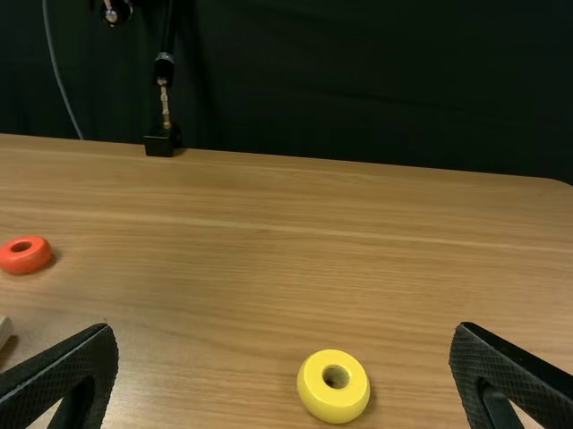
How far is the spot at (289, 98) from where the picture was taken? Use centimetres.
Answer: The spot at (289, 98) sits about 66.8 centimetres away.
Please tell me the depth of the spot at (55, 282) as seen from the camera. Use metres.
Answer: Approximately 0.320 metres.
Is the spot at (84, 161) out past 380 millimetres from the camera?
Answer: yes
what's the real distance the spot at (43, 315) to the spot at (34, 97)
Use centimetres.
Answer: About 62.3 centimetres apart.
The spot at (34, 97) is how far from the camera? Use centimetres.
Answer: It's about 71.3 centimetres away.
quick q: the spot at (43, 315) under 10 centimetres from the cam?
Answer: no
